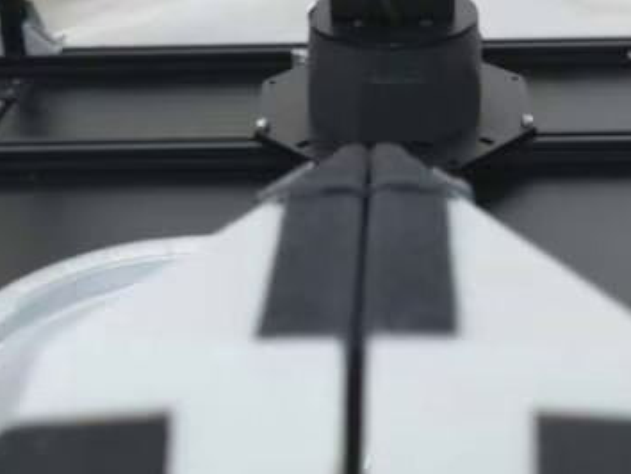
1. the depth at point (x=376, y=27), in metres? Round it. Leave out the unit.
0.84
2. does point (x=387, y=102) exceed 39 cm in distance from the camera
yes
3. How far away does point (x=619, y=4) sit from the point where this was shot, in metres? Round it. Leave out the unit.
1.11
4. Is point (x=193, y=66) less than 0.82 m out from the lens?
no
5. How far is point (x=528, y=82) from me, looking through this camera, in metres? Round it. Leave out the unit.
1.01
